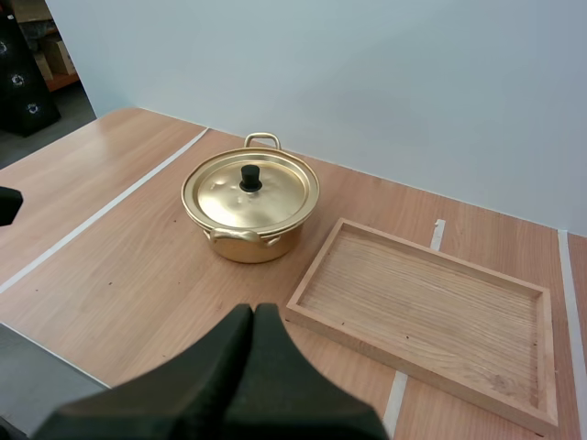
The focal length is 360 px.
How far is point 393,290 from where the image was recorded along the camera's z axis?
16.39 inches

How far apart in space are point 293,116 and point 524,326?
43.5 centimetres

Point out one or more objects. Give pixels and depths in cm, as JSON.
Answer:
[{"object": "tray", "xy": [430, 316], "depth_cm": 39.1}, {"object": "pot", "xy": [249, 196], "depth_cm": 42.5}]

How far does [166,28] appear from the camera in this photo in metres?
0.58

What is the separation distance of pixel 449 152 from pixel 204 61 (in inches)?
16.62

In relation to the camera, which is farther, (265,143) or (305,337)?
(265,143)

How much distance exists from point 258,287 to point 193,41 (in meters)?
0.42

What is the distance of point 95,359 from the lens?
0.35m

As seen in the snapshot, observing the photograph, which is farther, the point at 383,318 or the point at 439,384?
the point at 383,318

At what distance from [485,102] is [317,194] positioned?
0.810 ft

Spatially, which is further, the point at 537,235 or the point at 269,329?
the point at 537,235

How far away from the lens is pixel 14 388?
89.1 centimetres

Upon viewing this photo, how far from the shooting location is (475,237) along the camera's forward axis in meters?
0.50

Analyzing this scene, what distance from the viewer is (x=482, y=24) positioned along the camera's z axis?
0.40m

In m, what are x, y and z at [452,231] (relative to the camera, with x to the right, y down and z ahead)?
(0.223, 0.011, 0.503)

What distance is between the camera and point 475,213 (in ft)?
1.75

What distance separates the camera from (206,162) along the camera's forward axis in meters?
0.48

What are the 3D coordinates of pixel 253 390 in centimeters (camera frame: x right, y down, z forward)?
(-0.8, 3.0, 6.3)
